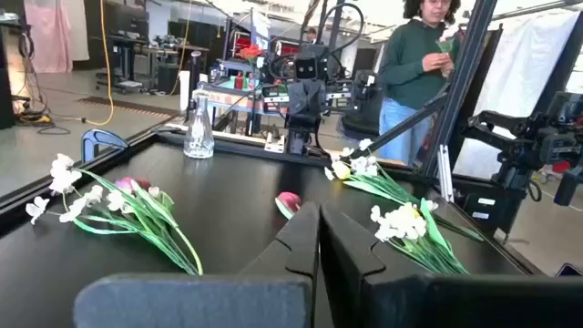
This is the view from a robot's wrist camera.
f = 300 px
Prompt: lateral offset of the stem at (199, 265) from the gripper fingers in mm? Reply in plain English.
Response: Maybe 118 millimeters to the left.

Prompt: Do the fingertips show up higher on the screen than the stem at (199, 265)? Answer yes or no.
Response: Yes.

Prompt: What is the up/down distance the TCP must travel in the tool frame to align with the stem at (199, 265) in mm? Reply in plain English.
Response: Offset is 165 millimeters down.

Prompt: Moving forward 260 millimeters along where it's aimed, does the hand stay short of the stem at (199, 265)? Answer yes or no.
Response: no

